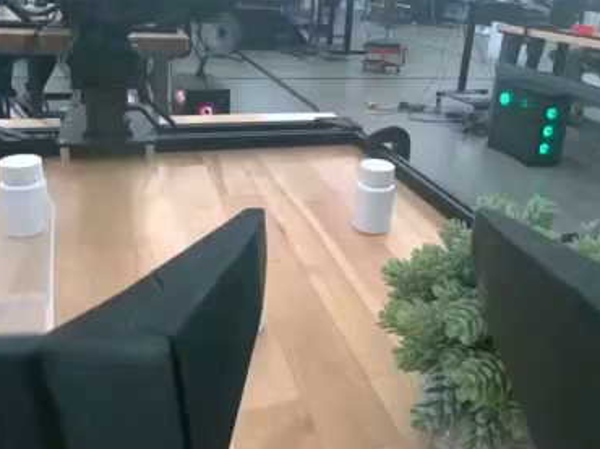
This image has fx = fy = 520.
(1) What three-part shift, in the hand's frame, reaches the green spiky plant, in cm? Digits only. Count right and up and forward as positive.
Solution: [5.8, -13.7, 8.7]
